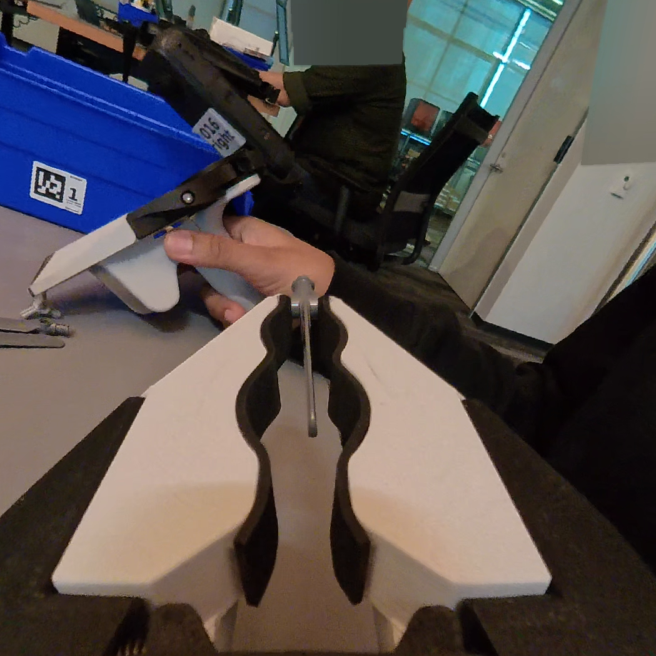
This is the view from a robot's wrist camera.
How much is the distance from the point at <546, 298> to the point at <295, 625>? [millimeters]
Answer:
3298 mm
does the camera sit more than 400 mm from the point at <295, 625>
Answer:
No
The point at <558, 207> closer than the point at <267, 409>?
Answer:
No
i need the depth for the point at <54, 382>
[millimeters]
Answer:
250 mm
Which is the more distant of the point at <474, 236> and the point at <546, 298>?
Answer:
The point at <474, 236>
Guess how far the point at <279, 544> is from the lens. [millimeters]
Answer:
216 mm
If you stretched a string from the point at <474, 236> straight to the point at <54, 382>, how long would it be? [millimeters]
Answer:
3843 mm
